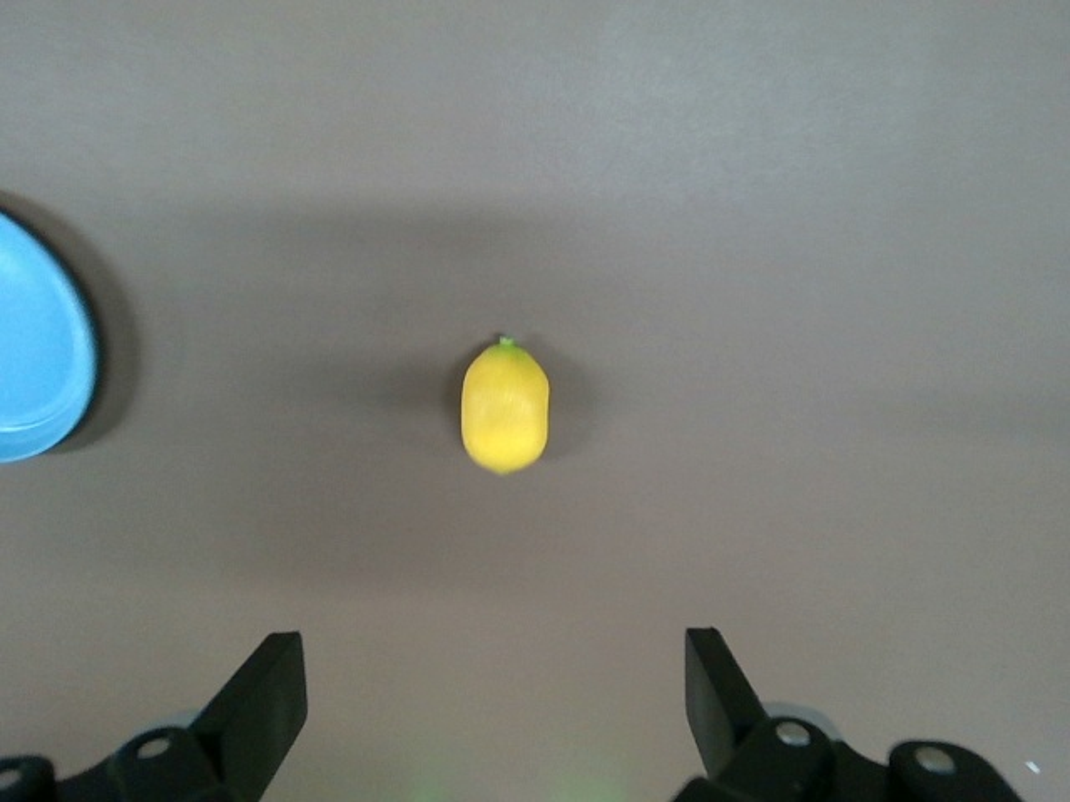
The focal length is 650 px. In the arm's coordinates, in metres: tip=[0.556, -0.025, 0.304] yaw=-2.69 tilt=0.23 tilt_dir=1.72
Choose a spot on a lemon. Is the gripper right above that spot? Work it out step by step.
Lemon: pixel (507, 385)
Where the gripper would land: (548, 343)
Gap right in the image ≈ -0.024 m
Gap up in the image ≈ -0.014 m
Image right, in the arm's axes = (cos(yaw), sin(yaw)) = (cos(-2.69), sin(-2.69)) = (-0.900, -0.436)
Image up, in the arm's axes = (-sin(yaw), cos(yaw)) = (0.436, -0.900)
Move = gap right × image right + gap up × image up = -0.024 × (-0.900, -0.436) + (-0.014) × (0.436, -0.900) = (0.015, 0.023) m
New position = tip + move = (0.556, -0.025) + (0.015, 0.023) = (0.571, -0.002) m
Length of the move = √(0.015² + 0.023²) = 0.027 m
Lined up (within 0.02 m)? 0.027 ≥ 0.02, so no
